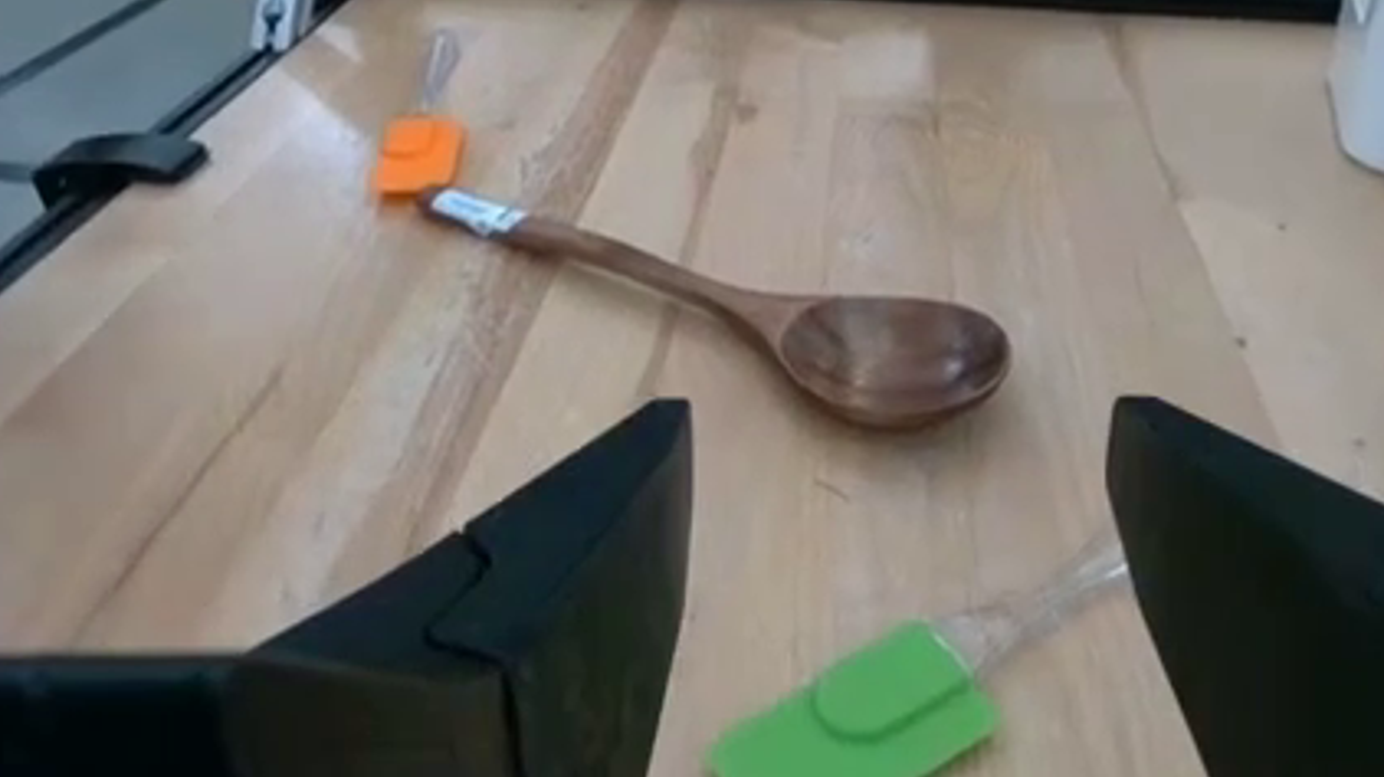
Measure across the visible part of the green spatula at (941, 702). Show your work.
True size: about 3.0 cm
Endpoints: (896, 627), (969, 748)
Size in pixels = sqrt((969 - 896)^2 + (748 - 627)^2) = 141 px
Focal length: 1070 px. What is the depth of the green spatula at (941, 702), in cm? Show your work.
Distance = focal length * true size / size in pixels = 1070 * 3.0 / 141 = 22.8 cm
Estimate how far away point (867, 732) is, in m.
0.224
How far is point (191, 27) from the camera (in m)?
2.526
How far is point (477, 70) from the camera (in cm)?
51.3
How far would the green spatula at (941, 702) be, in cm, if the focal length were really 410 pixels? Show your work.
Distance = focal length * true size / size in pixels = 410 * 3.0 / 141 = 8.7 cm
